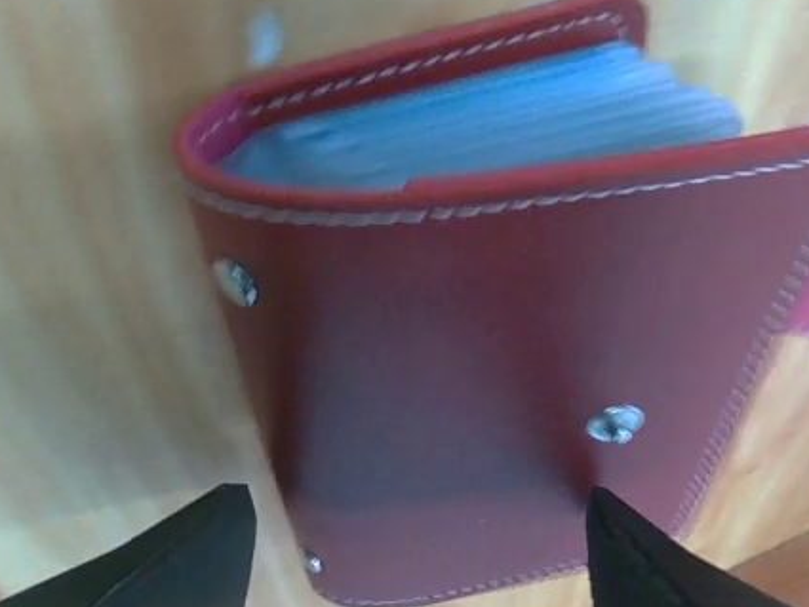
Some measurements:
### If the photo were rotated 360 degrees, which side would the white fleck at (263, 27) end up on, left or right?
Left.

### If the camera had to face away from the white fleck, which way would it rotate, right or left?
Right.

